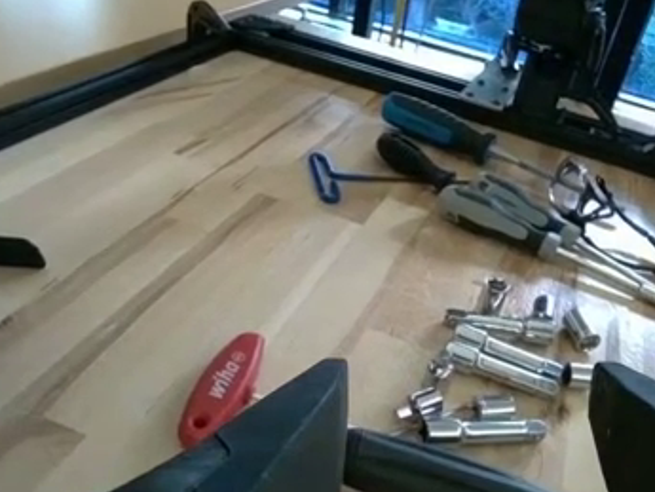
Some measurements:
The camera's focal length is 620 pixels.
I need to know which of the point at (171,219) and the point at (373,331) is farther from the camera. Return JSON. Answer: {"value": "point at (171,219)"}
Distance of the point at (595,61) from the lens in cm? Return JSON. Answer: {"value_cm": 61.4}
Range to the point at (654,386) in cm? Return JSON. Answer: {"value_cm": 8.6}
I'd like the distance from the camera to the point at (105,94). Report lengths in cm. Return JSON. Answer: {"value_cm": 61.5}
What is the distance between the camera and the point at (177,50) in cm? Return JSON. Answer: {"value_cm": 73.5}
